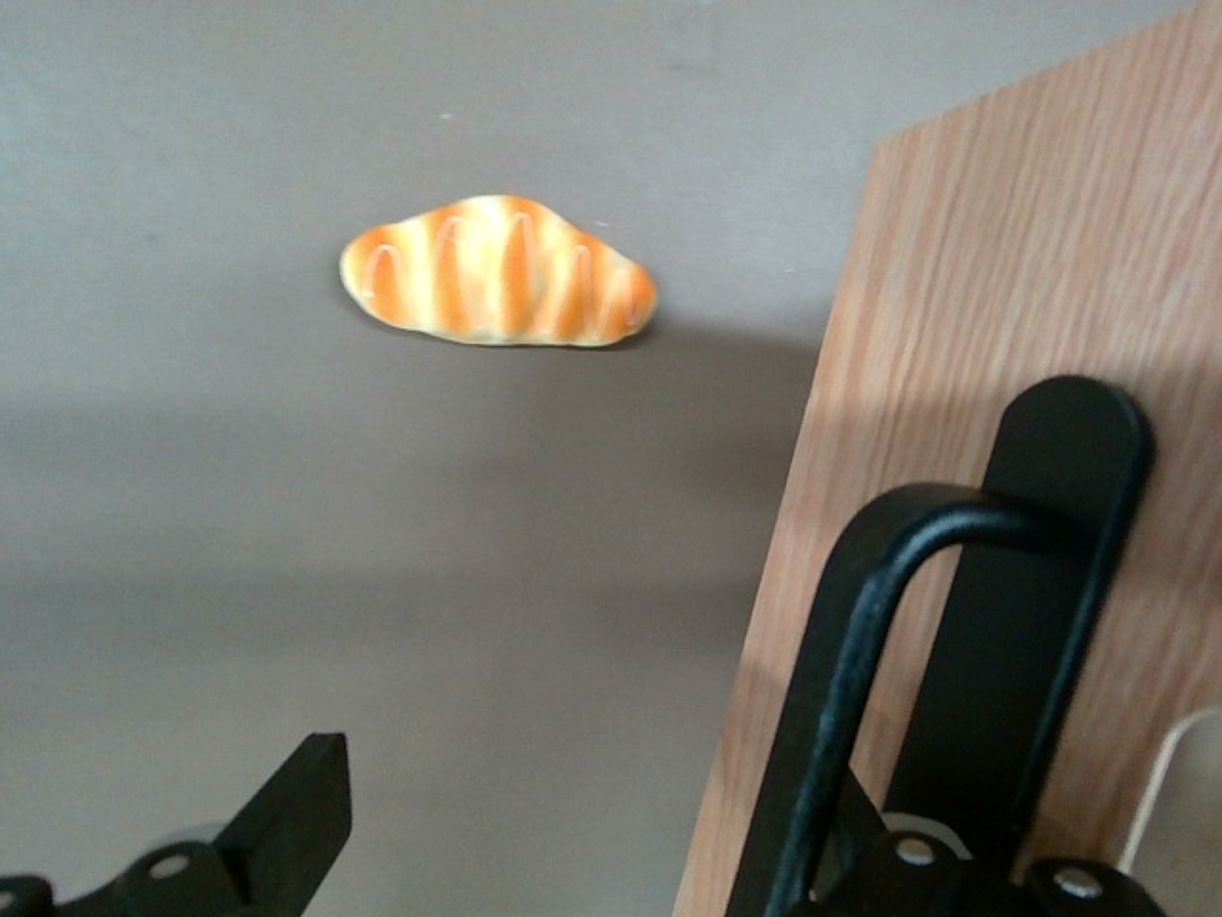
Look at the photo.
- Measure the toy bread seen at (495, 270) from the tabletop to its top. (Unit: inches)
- 1.5 inches.
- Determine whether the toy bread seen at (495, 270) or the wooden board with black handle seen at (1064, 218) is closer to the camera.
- The wooden board with black handle.
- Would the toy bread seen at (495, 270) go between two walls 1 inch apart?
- Nope.
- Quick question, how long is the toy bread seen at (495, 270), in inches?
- 5.1 inches.
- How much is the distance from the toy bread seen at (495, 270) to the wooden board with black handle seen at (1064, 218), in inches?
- 8.5 inches.
